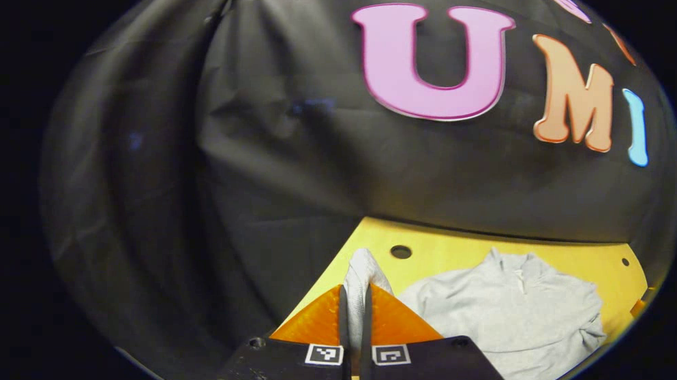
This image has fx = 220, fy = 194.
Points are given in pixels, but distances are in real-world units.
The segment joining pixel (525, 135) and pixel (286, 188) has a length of 59.9 cm.
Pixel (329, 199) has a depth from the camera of 58.3 cm.
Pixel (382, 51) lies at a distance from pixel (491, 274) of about 57.9 cm.
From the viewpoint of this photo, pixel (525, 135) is 32.6 cm away.
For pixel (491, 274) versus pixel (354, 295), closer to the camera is pixel (354, 295).
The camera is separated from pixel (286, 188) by 56.0 cm.
